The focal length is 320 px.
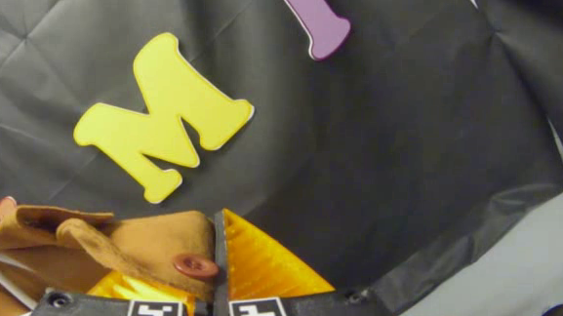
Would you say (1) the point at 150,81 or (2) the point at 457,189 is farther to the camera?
(2) the point at 457,189

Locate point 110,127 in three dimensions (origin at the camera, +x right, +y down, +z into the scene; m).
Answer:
(-0.376, -0.066, 0.618)

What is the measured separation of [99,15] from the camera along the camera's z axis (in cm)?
56.6

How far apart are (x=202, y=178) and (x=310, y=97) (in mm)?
323

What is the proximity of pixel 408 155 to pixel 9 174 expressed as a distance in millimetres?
1075

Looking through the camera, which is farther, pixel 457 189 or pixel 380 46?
pixel 457 189

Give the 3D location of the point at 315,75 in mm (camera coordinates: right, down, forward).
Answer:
(81, -205, 681)

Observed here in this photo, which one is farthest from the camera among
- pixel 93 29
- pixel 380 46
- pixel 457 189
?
pixel 457 189

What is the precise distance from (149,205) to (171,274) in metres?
0.671

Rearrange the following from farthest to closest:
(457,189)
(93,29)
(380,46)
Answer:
(457,189) → (380,46) → (93,29)

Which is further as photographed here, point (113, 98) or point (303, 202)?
point (303, 202)

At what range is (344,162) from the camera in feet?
2.541

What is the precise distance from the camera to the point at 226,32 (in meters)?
0.618

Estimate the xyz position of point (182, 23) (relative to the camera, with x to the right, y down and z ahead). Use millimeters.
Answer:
(-209, -330, 598)

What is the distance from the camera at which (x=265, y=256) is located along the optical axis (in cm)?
10.9

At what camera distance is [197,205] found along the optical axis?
2.355ft

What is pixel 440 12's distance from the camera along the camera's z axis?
2.222 ft

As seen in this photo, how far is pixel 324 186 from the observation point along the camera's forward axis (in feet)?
2.578

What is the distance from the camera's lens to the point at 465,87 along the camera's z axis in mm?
769

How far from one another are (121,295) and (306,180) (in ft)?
2.280

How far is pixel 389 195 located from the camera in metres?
0.857

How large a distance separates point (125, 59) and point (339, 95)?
0.502 metres

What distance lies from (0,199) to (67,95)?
0.433 m
